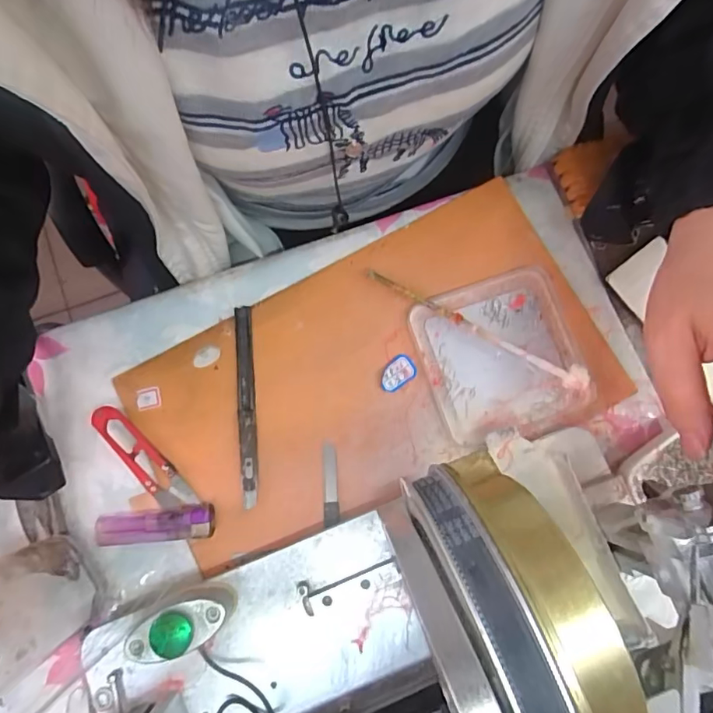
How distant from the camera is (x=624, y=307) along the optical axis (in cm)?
36.4

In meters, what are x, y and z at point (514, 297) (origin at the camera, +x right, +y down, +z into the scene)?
(0.115, -0.043, 0.358)

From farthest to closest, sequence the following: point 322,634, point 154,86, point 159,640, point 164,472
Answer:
point 164,472
point 322,634
point 159,640
point 154,86

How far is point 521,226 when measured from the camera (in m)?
0.37

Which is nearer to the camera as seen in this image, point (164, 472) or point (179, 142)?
point (179, 142)

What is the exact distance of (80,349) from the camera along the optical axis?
351mm

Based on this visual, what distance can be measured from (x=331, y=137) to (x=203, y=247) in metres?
0.13

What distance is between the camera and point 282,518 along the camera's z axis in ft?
1.08

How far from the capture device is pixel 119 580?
1.069 feet

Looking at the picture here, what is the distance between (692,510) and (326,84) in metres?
0.26

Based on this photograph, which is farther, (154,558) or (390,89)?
(154,558)

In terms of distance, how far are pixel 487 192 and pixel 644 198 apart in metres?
0.11

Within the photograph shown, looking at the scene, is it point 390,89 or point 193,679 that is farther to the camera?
point 193,679

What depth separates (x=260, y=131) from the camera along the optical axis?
25.4 centimetres

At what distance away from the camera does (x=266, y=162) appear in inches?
10.86

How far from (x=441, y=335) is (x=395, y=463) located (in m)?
0.10

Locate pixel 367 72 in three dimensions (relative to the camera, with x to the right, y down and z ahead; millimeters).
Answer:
(5, -145, 253)

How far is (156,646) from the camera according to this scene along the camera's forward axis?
0.27 meters

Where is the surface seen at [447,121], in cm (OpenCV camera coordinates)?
(5.6, -14.3, 30.1)

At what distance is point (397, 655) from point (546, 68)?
0.36 metres

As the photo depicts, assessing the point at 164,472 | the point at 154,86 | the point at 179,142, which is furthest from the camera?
the point at 164,472

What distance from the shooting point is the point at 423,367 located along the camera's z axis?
352 mm

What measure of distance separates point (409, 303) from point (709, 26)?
0.23 metres
